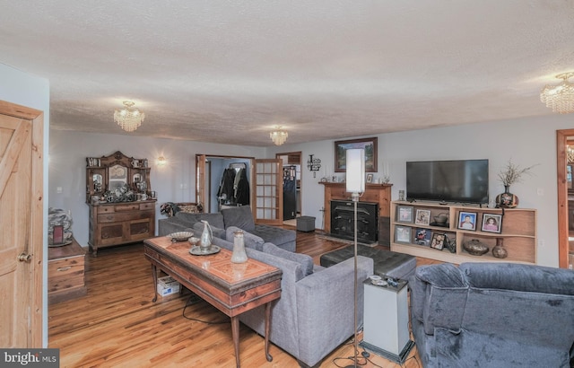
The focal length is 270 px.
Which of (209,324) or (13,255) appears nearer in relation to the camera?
(13,255)

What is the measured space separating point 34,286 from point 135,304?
111 centimetres

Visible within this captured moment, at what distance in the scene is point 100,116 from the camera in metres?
3.84

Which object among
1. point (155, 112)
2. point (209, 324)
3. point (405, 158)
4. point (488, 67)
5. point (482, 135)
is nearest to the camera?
point (488, 67)

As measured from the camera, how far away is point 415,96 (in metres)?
2.92

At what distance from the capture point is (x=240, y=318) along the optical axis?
2578mm

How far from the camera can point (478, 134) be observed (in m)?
4.58

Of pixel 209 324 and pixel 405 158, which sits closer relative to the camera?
pixel 209 324

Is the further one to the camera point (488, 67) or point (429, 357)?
point (488, 67)

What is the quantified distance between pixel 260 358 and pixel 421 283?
1.39m

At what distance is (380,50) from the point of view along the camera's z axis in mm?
1835

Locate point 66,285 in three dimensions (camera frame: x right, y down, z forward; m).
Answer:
(-2.59, 1.20, 3.19)

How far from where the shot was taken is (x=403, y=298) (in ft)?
7.02

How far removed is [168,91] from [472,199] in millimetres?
4740

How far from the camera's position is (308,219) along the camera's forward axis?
6812 mm

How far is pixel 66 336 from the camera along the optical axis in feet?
8.04

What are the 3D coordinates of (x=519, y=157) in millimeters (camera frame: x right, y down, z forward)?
(3650, -415, 4246)

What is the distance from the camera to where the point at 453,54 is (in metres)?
1.91

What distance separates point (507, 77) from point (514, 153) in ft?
8.47

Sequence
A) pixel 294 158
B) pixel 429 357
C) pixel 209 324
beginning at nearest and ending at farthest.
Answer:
pixel 429 357 < pixel 209 324 < pixel 294 158

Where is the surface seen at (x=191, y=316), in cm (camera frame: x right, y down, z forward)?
(-100, 138, 283)

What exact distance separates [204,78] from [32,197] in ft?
5.42

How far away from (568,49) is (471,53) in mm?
627
